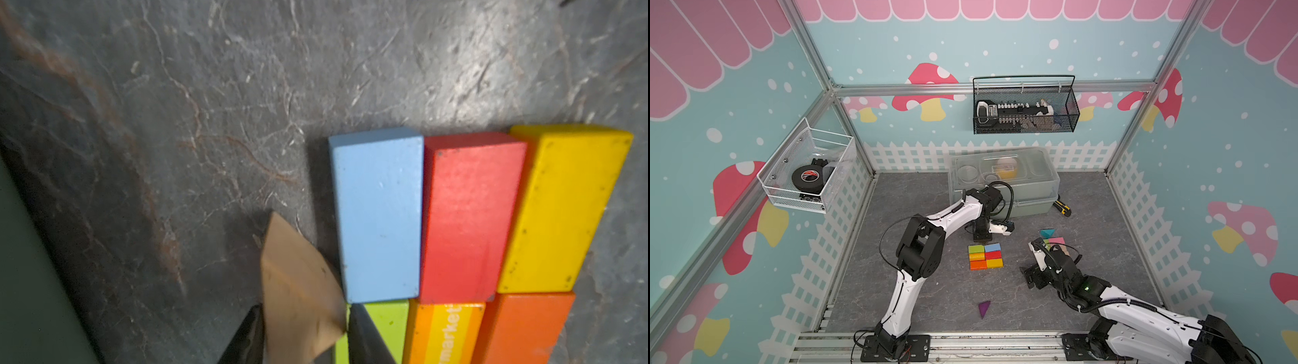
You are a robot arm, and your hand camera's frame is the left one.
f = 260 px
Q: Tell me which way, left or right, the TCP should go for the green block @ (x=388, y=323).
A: With the gripper as reference, the green block @ (x=388, y=323) sits to the right.
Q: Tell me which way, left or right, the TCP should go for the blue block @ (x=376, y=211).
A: With the gripper as reference, the blue block @ (x=376, y=211) sits to the right.
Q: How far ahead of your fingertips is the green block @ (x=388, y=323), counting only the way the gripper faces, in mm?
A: Ignoring sideways offset, the green block @ (x=388, y=323) is ahead of the fingertips along the tool axis by 6 millimetres.
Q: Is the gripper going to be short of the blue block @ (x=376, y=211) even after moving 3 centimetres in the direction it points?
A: No.
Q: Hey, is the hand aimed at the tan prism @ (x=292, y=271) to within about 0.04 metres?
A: Yes.
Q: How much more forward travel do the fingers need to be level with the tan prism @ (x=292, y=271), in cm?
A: The gripper's remaining advance to be level with the tan prism @ (x=292, y=271) is 0.5 centimetres.
